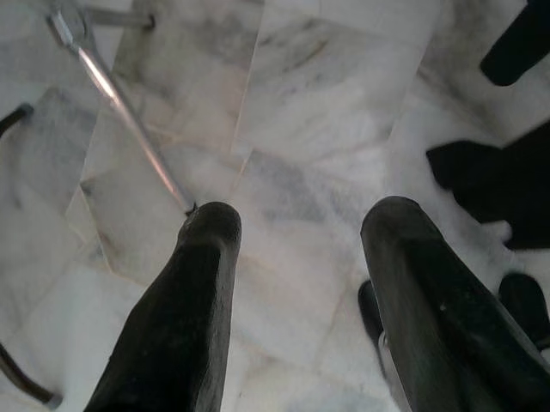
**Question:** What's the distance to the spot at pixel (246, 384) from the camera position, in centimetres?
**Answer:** The spot at pixel (246, 384) sits about 61.6 centimetres away.

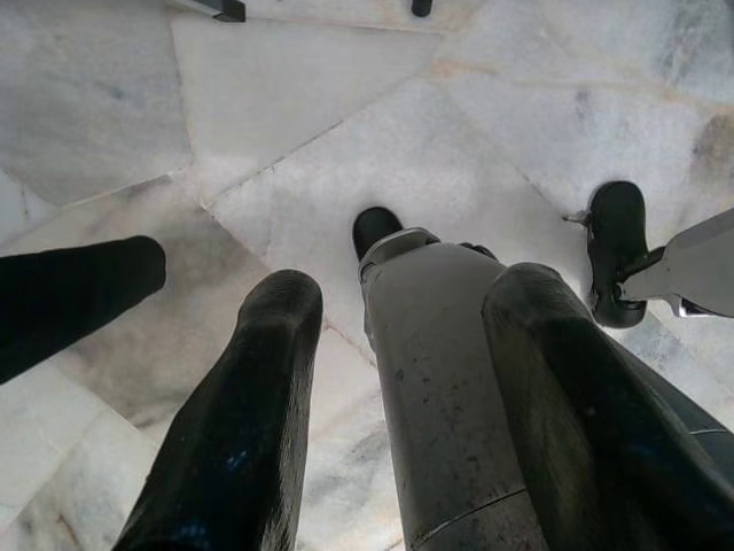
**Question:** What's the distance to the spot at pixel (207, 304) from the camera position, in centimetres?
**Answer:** The spot at pixel (207, 304) sits about 59.6 centimetres away.

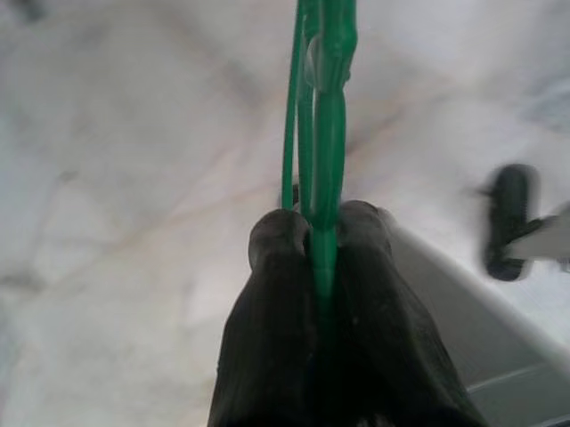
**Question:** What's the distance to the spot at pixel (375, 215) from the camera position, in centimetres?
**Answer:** The spot at pixel (375, 215) sits about 8.4 centimetres away.

